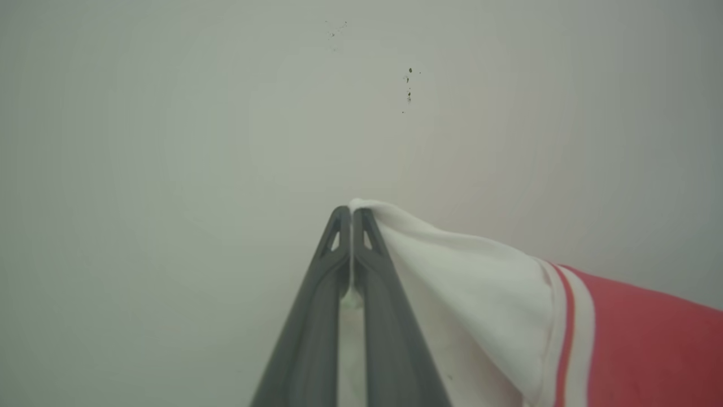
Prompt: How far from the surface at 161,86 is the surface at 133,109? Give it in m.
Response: 0.046 m

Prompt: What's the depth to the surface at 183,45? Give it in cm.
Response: 36.9 cm

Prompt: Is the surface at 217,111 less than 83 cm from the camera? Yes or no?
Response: Yes

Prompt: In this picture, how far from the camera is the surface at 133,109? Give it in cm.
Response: 32.9 cm

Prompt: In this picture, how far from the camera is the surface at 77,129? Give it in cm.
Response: 31.1 cm

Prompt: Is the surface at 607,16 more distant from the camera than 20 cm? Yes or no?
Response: Yes

